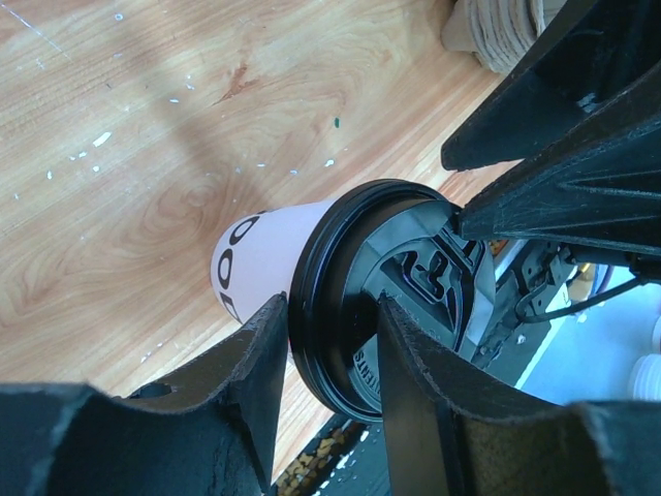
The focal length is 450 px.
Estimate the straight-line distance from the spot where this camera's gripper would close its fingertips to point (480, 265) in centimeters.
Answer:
6.1

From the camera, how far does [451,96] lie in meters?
0.336

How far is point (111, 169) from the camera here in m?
0.201

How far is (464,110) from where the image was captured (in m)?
0.347

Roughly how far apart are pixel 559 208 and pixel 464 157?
4.9cm

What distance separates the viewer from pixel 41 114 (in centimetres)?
18.4

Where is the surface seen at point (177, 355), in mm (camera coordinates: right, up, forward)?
(-78, -55, 227)

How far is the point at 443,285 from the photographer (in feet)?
0.535

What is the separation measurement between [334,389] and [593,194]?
104 mm

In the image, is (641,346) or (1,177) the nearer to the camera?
(1,177)

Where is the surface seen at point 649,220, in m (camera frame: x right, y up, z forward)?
(0.107, 0.009, 0.148)

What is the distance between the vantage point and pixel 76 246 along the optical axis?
0.196m

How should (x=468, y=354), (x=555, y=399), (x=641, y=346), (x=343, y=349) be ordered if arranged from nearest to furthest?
(x=343, y=349), (x=468, y=354), (x=555, y=399), (x=641, y=346)

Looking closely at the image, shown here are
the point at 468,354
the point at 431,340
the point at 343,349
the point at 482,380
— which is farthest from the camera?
the point at 468,354

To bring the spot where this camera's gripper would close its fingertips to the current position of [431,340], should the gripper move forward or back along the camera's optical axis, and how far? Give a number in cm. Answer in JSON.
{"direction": "back", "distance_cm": 4.6}

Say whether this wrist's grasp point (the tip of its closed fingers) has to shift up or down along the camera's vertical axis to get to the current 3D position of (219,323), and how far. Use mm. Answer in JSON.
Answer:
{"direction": "down", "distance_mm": 22}

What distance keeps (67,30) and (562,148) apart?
19.7cm

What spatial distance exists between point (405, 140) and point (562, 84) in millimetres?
155

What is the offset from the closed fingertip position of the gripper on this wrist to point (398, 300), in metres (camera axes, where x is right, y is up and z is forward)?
(0.022, 0.001, 0.002)

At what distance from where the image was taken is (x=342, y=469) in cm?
30.5

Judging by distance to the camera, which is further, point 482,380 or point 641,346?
point 641,346

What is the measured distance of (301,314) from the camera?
0.138m

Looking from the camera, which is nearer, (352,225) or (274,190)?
(352,225)

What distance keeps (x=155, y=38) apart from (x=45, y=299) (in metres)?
0.127

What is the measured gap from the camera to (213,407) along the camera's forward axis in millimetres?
61

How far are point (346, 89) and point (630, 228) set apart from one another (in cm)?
18.2

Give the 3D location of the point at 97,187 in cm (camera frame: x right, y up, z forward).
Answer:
(-10.3, 2.7, 19.9)
